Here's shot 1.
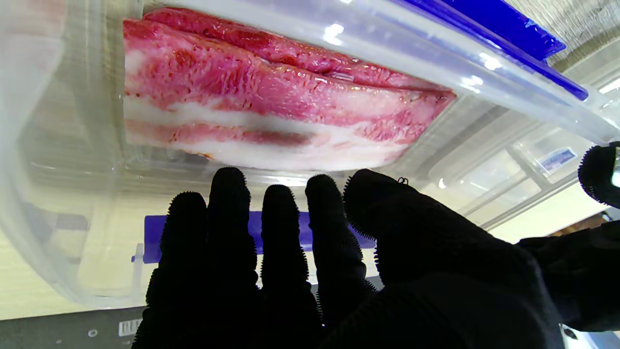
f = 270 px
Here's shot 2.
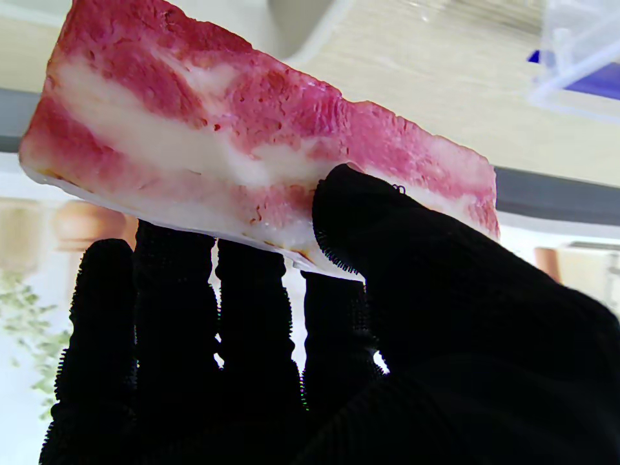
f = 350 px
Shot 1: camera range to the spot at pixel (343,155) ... 15.4 cm
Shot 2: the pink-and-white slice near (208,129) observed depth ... 8.9 cm
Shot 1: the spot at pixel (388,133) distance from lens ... 15.6 cm
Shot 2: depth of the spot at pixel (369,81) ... 35.5 cm
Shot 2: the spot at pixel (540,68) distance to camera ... 22.4 cm
